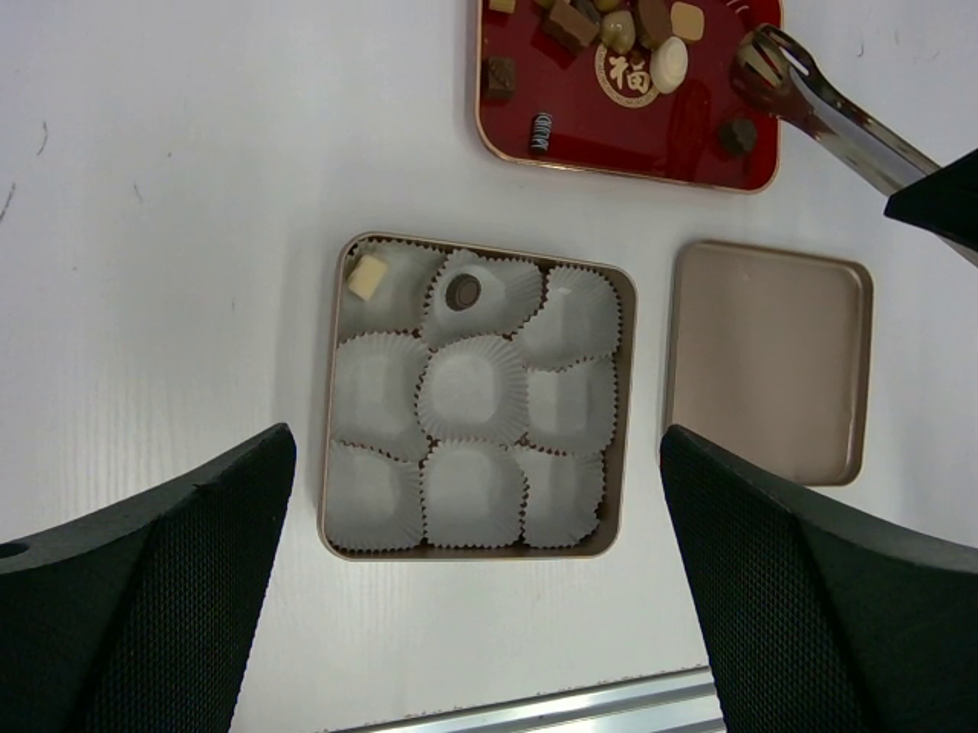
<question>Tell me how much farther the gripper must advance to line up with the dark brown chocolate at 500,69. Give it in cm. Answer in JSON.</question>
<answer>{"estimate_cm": 32.2}</answer>
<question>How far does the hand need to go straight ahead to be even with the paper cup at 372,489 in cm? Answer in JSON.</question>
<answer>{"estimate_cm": 9.6}</answer>
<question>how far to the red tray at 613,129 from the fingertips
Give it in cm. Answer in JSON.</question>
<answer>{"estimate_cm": 34.9}</answer>
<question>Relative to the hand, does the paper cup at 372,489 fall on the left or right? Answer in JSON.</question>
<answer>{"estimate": "left"}</answer>
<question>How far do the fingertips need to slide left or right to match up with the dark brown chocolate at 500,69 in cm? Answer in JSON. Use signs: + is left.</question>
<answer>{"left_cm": -1.3}</answer>
